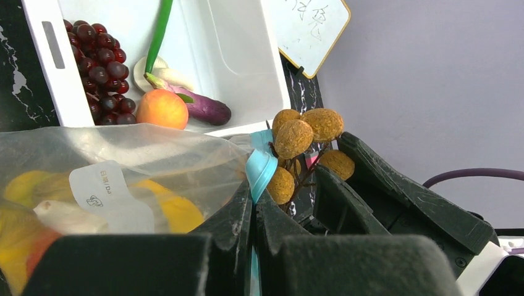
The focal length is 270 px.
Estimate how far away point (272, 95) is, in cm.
43.8
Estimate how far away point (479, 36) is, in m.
0.61
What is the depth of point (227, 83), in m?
0.49
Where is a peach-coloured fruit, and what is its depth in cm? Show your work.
Position in the image: (162, 109)
Edges: (139, 104), (187, 111)
Size in pixels = sqrt((187 - 139)**2 + (111 - 104)**2) = 49 px
True size ~ 6.2 cm
Depth = focal length * true size / size in pixels = 270 * 6.2 / 49 = 34.2 cm
